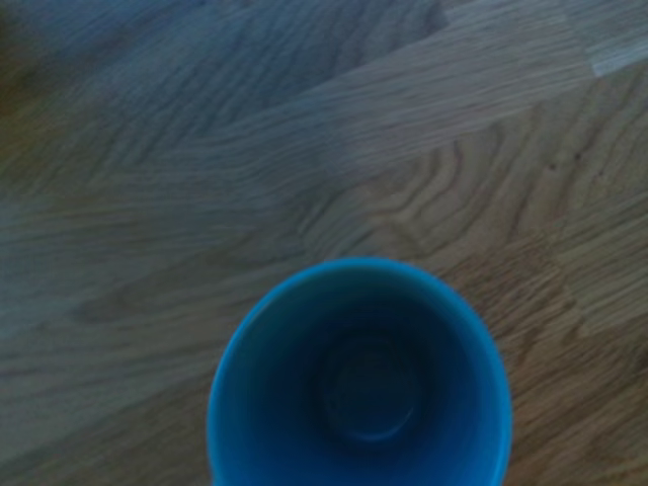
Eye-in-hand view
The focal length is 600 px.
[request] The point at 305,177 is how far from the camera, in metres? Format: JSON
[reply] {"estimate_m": 0.295}
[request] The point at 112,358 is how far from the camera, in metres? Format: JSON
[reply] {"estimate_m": 0.299}
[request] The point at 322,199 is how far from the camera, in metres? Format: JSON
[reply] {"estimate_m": 0.293}
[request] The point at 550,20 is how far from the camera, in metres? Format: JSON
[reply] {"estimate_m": 0.296}
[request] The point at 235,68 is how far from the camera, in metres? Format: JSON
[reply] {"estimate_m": 0.309}
